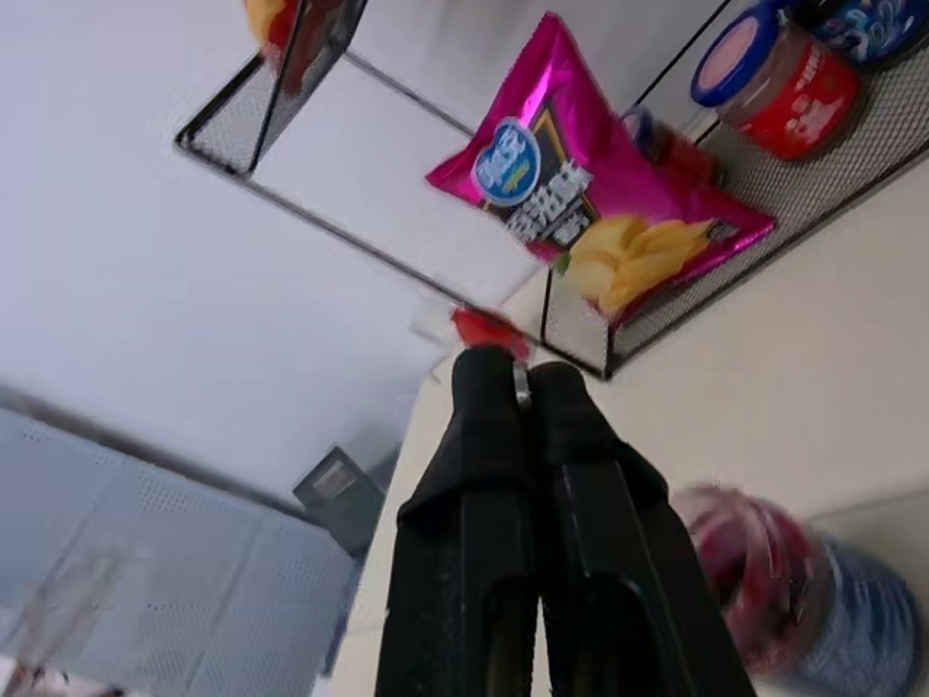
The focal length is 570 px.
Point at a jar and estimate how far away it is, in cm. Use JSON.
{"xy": [772, 83], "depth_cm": 31.9}
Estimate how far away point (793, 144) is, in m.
0.338
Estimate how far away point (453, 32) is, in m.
0.519
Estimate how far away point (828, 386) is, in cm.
27.1
